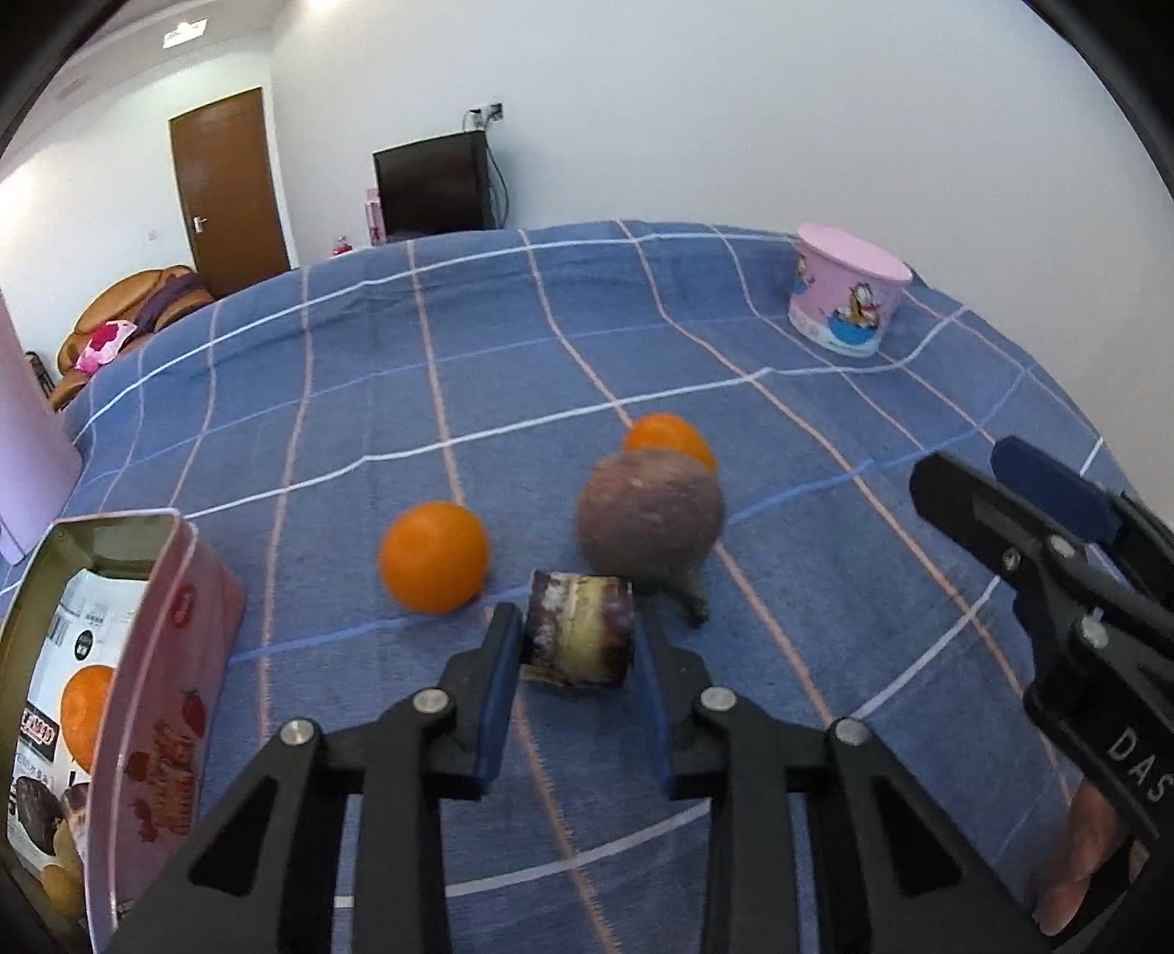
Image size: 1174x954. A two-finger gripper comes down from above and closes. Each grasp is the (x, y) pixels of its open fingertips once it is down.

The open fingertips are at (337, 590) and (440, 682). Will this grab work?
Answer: No

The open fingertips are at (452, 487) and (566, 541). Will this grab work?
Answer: No

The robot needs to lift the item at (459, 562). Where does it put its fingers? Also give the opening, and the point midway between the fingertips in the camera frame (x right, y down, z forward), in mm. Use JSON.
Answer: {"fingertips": [[371, 630], [507, 522]], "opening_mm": 64, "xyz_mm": [-46, 25, 151]}

